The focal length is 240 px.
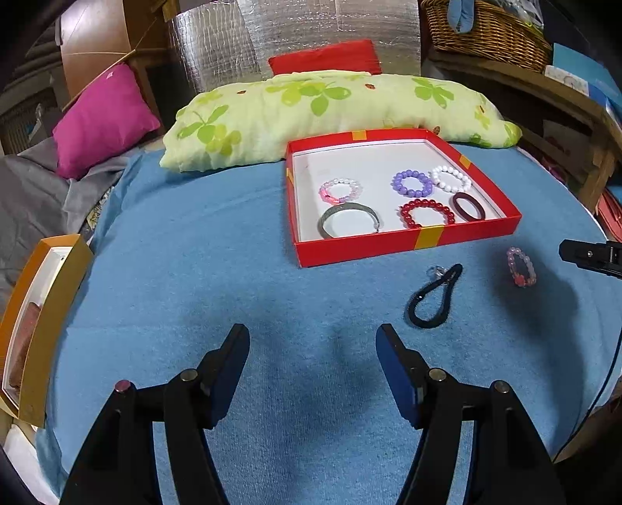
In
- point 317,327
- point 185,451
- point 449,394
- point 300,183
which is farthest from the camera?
point 300,183

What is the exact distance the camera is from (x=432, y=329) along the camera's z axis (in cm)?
16.6

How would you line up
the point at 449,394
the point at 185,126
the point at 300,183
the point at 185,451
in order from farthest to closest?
1. the point at 185,126
2. the point at 300,183
3. the point at 449,394
4. the point at 185,451

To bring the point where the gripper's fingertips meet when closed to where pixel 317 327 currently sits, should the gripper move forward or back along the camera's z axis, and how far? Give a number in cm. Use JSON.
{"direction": "forward", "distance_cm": 5.5}

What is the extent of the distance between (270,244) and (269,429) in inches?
7.10

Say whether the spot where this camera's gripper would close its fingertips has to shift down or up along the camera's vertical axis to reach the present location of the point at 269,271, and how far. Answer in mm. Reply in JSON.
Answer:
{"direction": "up", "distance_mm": 30}

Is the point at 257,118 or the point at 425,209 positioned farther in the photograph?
the point at 257,118

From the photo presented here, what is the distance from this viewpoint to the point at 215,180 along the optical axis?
0.386m

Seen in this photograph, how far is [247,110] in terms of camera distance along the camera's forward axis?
0.342m

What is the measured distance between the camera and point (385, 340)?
10.2cm

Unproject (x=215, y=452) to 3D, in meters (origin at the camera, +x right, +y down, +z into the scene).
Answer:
(-0.072, 0.141, 0.129)

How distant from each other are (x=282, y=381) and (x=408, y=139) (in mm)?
437

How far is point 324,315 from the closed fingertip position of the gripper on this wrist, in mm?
62

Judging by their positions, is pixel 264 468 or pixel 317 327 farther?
pixel 317 327

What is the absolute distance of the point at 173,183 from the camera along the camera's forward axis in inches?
16.74

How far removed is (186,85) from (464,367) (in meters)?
1.180

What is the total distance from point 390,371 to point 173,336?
0.194 metres

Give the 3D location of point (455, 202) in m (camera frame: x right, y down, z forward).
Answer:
(0.175, -0.078, 0.244)

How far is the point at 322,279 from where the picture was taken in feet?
0.703

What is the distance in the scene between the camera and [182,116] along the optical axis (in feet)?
1.242

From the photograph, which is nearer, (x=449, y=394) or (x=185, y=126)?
(x=449, y=394)

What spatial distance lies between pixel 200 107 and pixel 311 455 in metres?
0.569

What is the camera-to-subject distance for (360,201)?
27.5 centimetres

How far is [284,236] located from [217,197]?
0.162 m

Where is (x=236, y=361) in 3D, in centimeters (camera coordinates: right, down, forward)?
(-3.2, 4.1, 9.4)

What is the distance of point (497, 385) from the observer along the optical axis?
0.061 m

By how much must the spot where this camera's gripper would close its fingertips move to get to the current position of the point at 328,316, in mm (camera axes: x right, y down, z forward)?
(14, 6, 59)
